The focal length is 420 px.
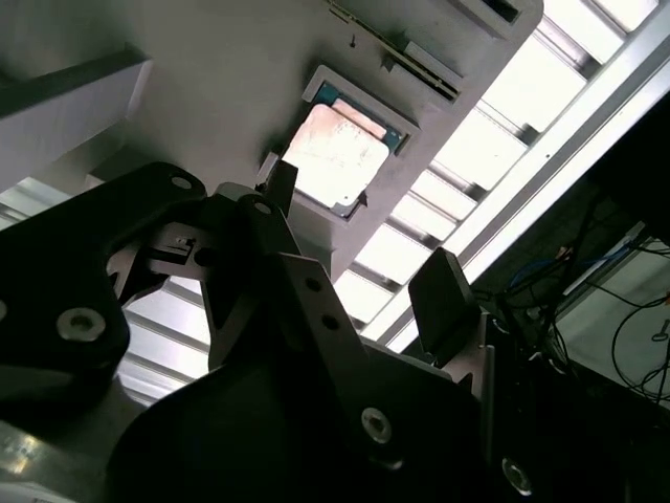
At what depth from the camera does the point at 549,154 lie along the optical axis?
223 mm

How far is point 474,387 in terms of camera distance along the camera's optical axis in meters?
0.09

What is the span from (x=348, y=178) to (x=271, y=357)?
0.14 metres

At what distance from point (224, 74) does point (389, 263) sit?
144 mm

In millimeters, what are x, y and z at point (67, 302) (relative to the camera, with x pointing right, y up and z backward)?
(-42, -9, -65)

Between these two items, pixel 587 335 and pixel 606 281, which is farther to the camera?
pixel 587 335

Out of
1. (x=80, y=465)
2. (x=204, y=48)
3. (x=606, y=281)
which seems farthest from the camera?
(x=606, y=281)

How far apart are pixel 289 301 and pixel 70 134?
0.413 ft

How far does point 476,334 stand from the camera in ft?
0.38

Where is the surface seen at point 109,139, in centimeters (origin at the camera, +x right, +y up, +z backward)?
(-11.7, 5.6, -21.4)

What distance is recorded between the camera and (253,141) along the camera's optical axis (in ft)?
0.70

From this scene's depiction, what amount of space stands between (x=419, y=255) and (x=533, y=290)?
1140 millimetres

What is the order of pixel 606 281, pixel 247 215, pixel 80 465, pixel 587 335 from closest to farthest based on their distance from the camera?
pixel 80 465
pixel 247 215
pixel 606 281
pixel 587 335

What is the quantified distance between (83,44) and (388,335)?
0.24m

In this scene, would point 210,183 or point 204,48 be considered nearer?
point 204,48

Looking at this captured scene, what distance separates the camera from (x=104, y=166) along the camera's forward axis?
0.19m

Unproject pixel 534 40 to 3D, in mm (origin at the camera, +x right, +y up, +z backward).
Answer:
(94, 97, -192)

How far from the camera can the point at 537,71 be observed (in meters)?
0.20

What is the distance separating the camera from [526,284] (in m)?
1.19

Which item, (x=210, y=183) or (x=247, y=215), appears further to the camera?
(x=210, y=183)

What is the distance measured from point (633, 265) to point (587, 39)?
3.759 feet

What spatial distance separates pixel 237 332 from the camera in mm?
98

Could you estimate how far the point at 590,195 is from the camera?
1.14 meters
